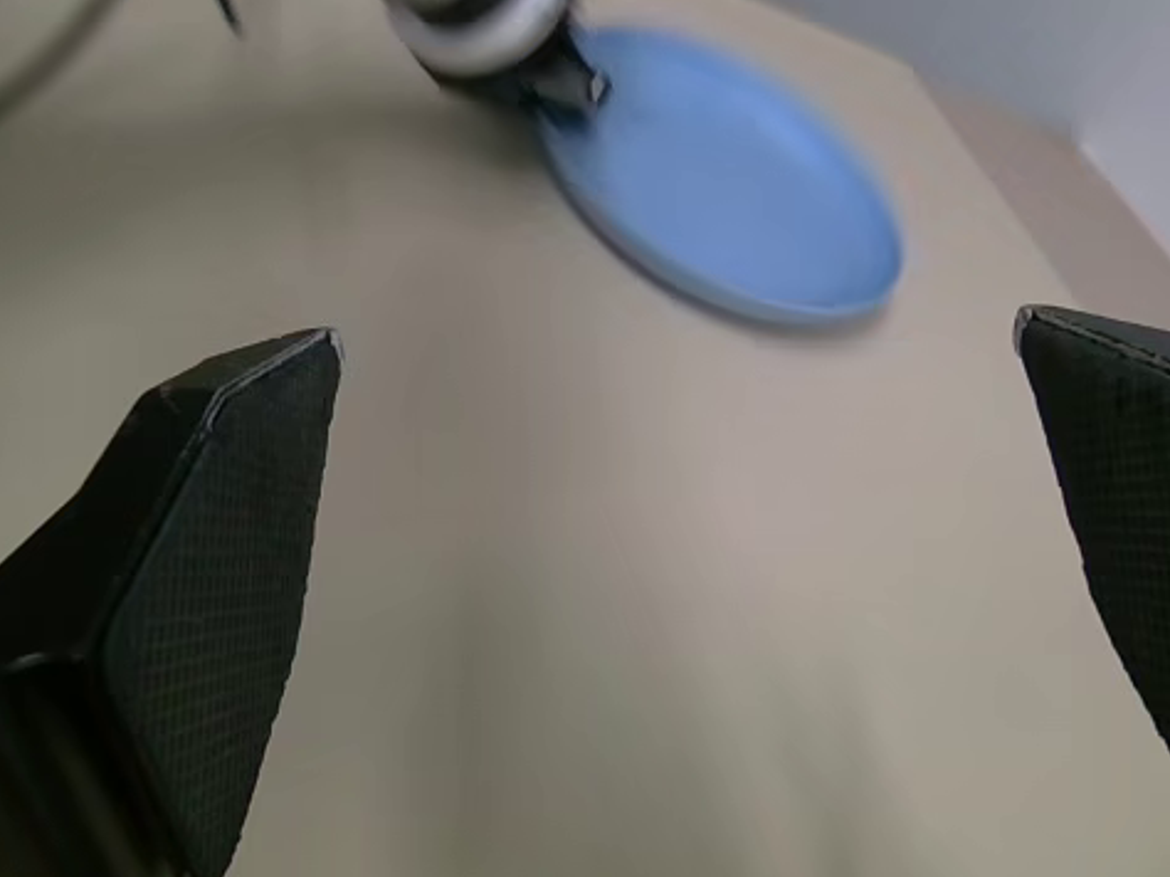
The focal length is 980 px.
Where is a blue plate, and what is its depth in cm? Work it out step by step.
Position in the image: (704, 174)
Opposite edges: (596, 116), (897, 277)
Span in the image = √((897 - 596)² + (277 - 116)²) = 341 px
Actual span ≈ 15.3 cm
Depth = focal length × actual span / span in the image = 980 × 15.3 / 341 = 44.0 cm
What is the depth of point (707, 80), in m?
0.50
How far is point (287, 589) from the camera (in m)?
0.08
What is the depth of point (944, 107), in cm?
71.4
